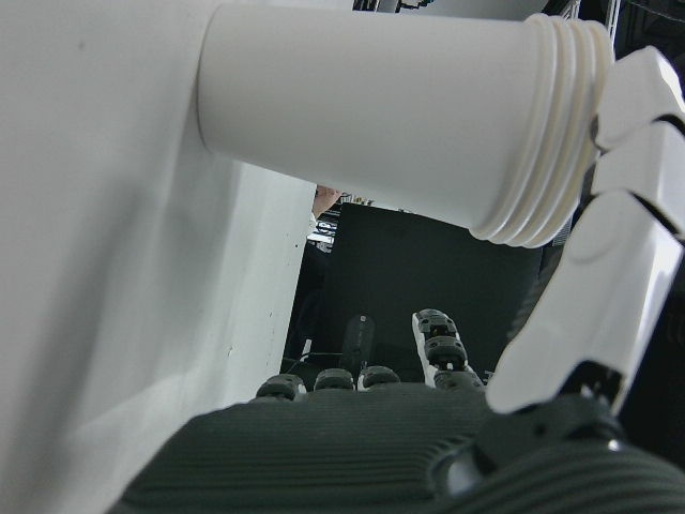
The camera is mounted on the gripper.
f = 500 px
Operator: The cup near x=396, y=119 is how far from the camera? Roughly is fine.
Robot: Roughly 15 centimeters.
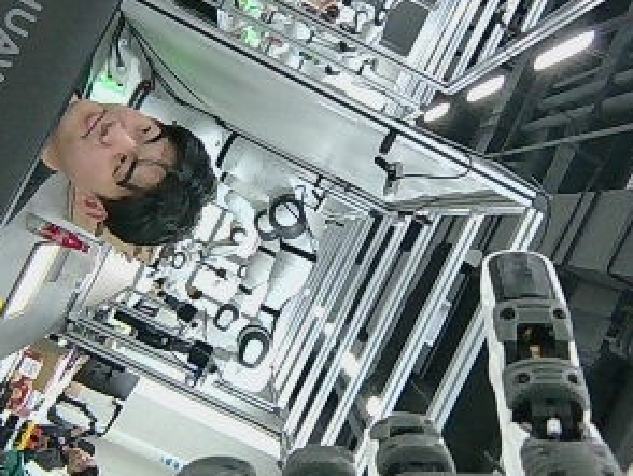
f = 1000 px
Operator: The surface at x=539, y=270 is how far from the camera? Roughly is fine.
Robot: Roughly 25 centimeters.
